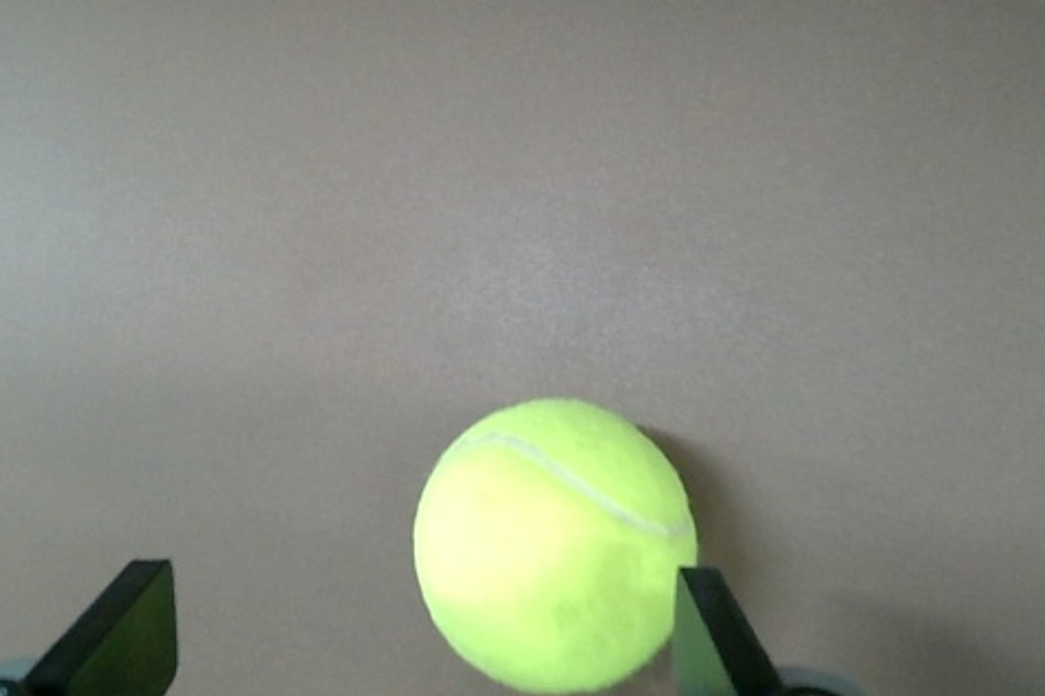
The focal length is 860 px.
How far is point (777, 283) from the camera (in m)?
0.219
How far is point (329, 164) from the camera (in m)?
0.278
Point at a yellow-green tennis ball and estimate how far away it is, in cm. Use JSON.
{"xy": [554, 520], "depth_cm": 18.4}
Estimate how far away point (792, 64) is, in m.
0.228
